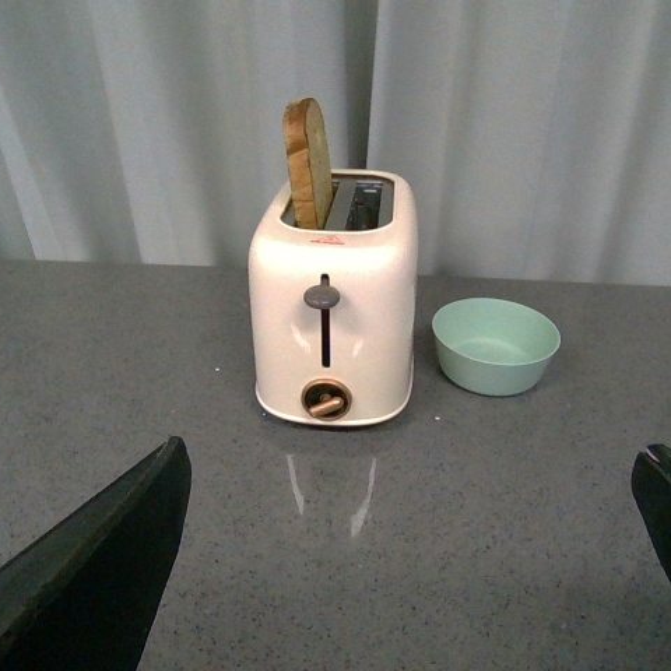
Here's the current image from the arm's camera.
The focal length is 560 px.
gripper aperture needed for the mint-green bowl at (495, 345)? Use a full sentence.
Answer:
The mint-green bowl at (495, 345) is roughly 11.2 centimetres across.
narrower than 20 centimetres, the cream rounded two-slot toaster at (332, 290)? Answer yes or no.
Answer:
Yes.
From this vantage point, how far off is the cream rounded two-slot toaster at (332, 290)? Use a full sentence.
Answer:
Looking through the camera, the cream rounded two-slot toaster at (332, 290) is about 37.5 centimetres away.
